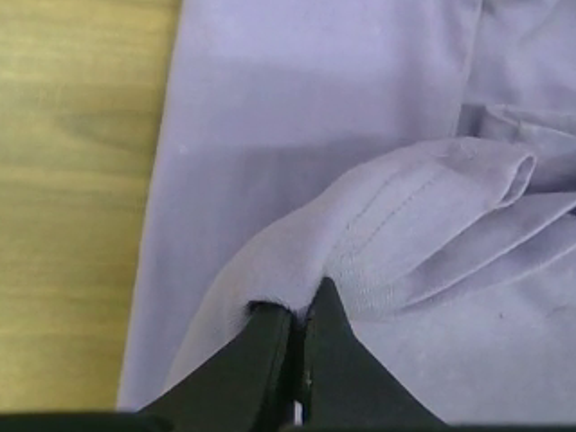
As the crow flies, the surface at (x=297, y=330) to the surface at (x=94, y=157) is 12.3 centimetres.
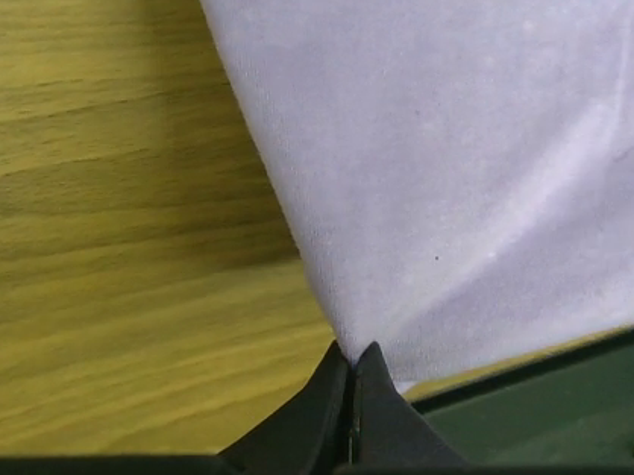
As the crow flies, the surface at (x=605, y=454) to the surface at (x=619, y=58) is 23.1 centimetres.
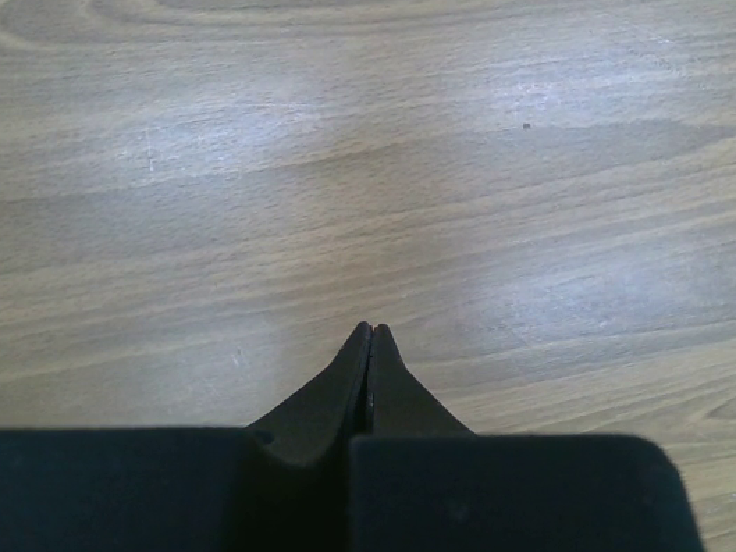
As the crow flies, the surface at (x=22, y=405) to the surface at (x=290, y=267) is 12.3 centimetres.
